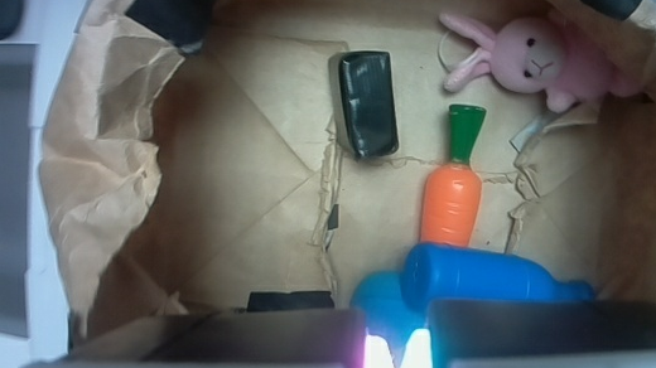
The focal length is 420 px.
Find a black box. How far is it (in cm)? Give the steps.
Location: (367, 105)
Endpoints: (362, 50), (373, 158)
Size in the image = sqrt((373 - 362)**2 + (158 - 50)**2) = 109 px
Real size ~ 5.4 cm
Distance = focal length * real size / size in the image = 420 * 5.4 / 109 = 20.8 cm
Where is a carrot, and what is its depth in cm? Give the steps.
Location: (447, 197)
Endpoints: (433, 171), (480, 179)
Size in the image = sqrt((480 - 433)**2 + (179 - 171)**2) = 48 px
Real size ~ 2.6 cm
Distance = focal length * real size / size in the image = 420 * 2.6 / 48 = 22.8 cm
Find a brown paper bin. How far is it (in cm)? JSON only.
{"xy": [99, 110], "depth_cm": 12.2}
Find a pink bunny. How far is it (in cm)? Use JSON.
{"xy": [535, 57], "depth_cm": 21.3}
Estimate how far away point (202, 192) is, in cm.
23.0
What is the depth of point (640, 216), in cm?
23.2
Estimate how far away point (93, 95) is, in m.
0.121
